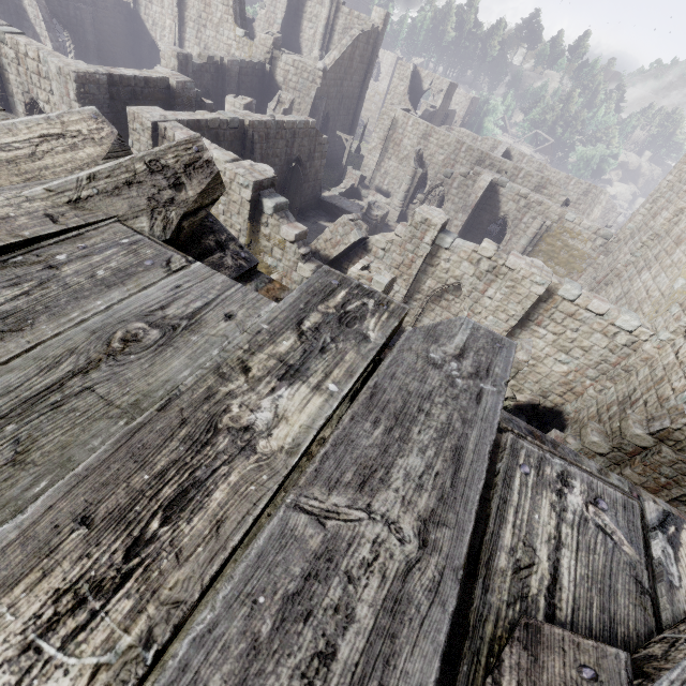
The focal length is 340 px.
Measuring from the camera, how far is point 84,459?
1.10 meters

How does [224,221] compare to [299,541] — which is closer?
[299,541]

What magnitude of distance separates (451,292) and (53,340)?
51.1 ft

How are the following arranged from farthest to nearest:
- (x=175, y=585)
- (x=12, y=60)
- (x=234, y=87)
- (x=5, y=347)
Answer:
(x=234, y=87) > (x=12, y=60) > (x=5, y=347) > (x=175, y=585)

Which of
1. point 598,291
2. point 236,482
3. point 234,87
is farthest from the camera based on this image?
point 234,87

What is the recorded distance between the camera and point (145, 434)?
118 cm

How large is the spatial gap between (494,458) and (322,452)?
2.35 ft

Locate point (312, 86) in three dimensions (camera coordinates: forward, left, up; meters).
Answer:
(27.52, 2.45, 20.59)

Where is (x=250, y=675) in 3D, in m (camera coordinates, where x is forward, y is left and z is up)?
(0.76, 0.21, -0.74)

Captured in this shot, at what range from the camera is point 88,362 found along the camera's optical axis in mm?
1345

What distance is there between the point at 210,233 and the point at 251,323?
1.28 meters

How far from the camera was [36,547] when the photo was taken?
2.99 ft

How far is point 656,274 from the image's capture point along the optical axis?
1567 cm

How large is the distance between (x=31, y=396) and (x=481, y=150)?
107ft

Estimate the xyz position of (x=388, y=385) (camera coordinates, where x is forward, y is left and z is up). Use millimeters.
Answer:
(1489, -198, -184)

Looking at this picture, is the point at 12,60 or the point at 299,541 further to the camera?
the point at 12,60

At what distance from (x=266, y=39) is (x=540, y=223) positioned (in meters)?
25.6

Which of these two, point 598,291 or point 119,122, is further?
point 598,291

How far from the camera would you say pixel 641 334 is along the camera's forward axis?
12570mm

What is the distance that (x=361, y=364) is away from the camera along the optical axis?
155 cm

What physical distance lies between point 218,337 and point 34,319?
74 cm

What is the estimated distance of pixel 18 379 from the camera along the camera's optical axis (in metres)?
1.24

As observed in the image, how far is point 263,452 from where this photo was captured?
1189mm
